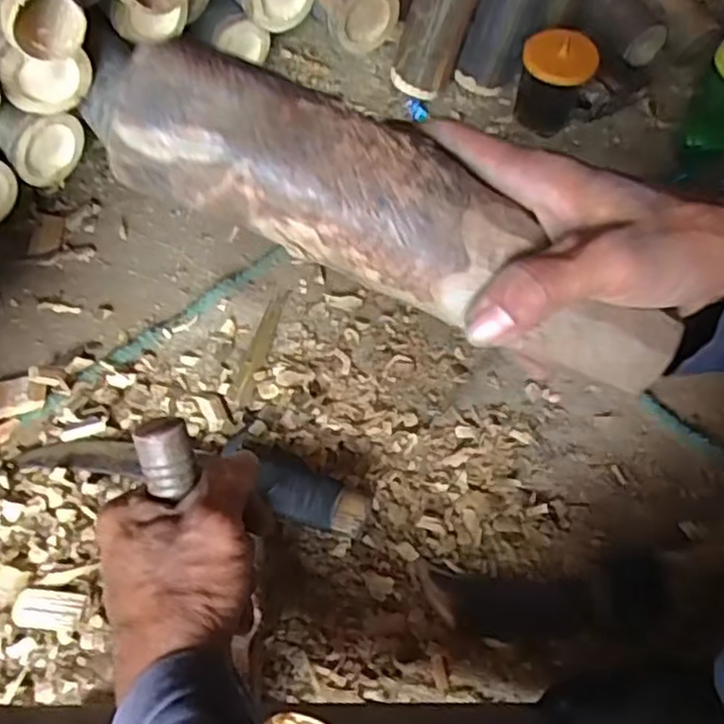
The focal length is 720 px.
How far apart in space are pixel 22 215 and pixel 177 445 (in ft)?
1.684

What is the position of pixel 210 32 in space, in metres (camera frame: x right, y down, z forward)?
(-0.167, -0.362, 0.790)

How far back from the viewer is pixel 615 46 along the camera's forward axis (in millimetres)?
856

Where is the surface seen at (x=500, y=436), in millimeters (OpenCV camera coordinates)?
(120, 64, 625)

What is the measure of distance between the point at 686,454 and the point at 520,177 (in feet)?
1.334

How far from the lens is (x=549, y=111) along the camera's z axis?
801 mm

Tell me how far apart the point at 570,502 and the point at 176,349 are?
0.374 m

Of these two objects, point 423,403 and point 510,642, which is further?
point 423,403

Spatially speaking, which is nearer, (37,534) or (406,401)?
(37,534)

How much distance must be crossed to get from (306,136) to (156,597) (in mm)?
202

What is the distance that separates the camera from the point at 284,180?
283 millimetres

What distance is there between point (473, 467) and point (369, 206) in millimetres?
370

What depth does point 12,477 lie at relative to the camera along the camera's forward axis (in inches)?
23.17

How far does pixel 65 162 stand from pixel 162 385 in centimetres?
23.4

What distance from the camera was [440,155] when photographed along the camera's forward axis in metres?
0.300

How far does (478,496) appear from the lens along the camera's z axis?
59.6 centimetres

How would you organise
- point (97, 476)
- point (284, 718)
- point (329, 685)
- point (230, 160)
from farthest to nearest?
point (97, 476) → point (329, 685) → point (284, 718) → point (230, 160)

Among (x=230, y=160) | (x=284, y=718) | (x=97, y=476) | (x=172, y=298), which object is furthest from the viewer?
(x=172, y=298)

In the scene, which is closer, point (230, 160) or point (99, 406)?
point (230, 160)

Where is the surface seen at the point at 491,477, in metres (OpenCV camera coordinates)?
(0.110, 0.098, 0.608)

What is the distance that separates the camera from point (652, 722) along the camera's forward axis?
0.412 meters

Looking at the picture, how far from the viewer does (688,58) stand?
2.768ft

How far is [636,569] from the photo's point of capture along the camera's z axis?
549mm
